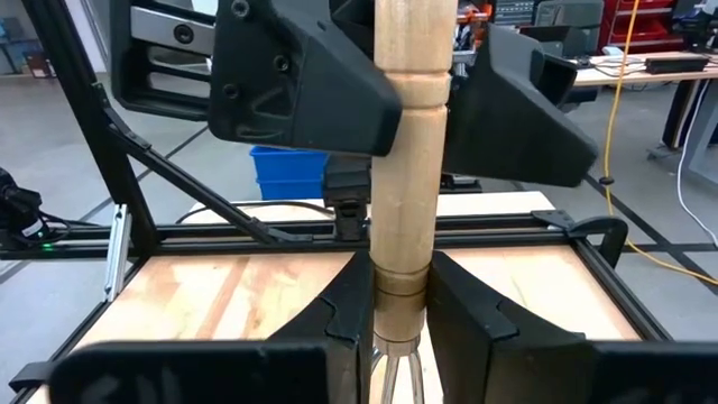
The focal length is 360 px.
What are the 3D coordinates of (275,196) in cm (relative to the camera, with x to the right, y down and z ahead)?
(-57.3, -4.2, 240.9)

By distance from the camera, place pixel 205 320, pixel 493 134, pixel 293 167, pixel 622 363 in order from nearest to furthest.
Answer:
pixel 622 363, pixel 493 134, pixel 205 320, pixel 293 167

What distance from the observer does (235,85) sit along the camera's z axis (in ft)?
0.38

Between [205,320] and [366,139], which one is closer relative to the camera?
[366,139]

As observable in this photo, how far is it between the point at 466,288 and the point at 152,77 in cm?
13.2

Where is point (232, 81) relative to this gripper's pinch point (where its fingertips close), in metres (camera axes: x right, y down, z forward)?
(-0.051, -0.057, 0.005)

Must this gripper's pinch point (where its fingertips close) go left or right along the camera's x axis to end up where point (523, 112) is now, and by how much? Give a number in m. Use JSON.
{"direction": "right", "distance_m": 0.039}

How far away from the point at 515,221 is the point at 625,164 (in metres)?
2.78

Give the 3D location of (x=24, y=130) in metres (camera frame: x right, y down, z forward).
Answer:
(-4.136, -0.888, 4.369)

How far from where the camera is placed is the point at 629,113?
375.3cm

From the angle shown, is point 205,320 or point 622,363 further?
point 205,320

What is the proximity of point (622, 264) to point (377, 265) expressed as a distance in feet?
7.03

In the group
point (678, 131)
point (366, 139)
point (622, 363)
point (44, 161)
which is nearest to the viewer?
point (622, 363)

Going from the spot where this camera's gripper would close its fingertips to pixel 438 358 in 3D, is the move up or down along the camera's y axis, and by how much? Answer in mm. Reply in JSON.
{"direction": "down", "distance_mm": 18}

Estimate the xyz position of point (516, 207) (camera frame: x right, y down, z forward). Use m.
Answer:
(0.297, 0.007, 0.686)

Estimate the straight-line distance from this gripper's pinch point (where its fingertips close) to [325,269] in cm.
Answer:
48.4

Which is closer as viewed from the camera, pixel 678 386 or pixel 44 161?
pixel 678 386

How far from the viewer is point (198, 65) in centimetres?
13.3

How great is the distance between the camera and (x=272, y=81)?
0.11 metres

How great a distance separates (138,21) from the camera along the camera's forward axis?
11.6 centimetres

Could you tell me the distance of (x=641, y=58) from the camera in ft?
7.08

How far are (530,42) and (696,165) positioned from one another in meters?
3.18

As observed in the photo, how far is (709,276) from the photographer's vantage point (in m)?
1.67

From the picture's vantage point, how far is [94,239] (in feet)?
2.24

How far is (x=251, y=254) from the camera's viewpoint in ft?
2.06

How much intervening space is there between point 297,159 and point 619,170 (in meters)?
2.38

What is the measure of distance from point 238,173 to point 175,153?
0.95 metres
